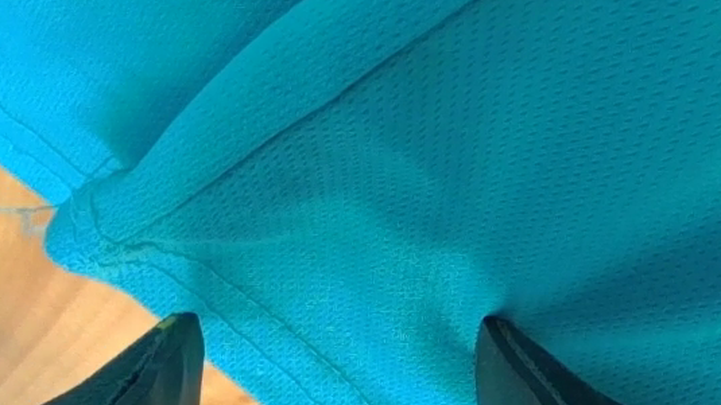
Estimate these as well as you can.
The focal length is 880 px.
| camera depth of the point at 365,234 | 0.143 metres |
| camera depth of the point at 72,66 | 0.149 metres |
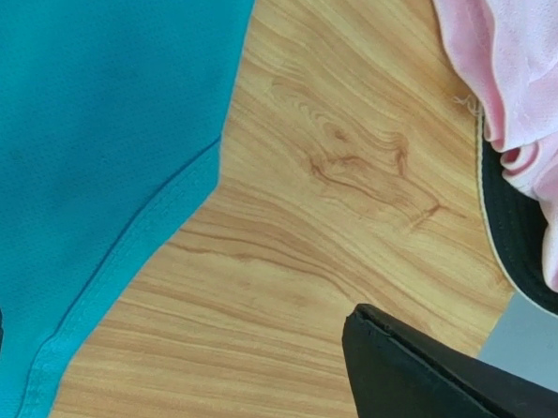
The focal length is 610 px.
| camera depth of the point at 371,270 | 0.276 metres |
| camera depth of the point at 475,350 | 0.356 metres |
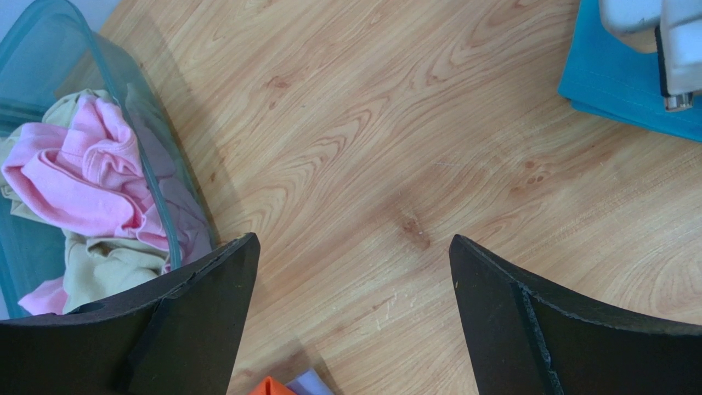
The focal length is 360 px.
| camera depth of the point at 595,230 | 0.220 metres |
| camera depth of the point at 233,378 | 0.339 metres |
